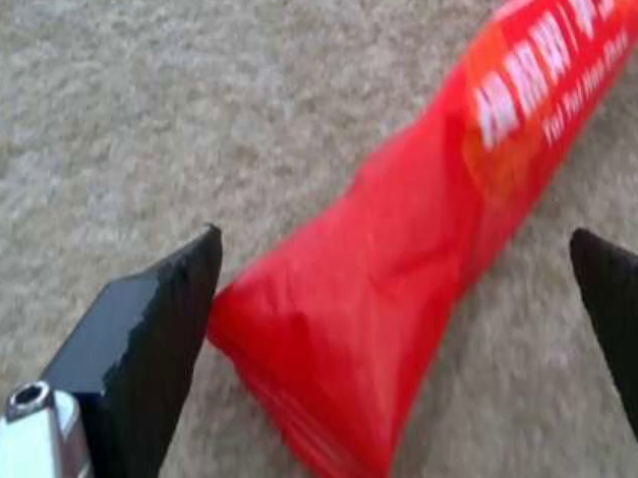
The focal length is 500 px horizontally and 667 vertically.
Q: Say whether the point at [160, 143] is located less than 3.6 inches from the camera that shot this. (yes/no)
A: No.
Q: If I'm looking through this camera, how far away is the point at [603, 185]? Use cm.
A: About 17.7 centimetres from the camera.
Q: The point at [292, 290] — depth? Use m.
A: Close to 0.128 metres.
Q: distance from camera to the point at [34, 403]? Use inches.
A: 3.0 inches, roughly.
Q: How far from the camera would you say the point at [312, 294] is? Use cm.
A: I'd estimate 12.6 centimetres.
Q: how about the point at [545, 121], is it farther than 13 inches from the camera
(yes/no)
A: No.
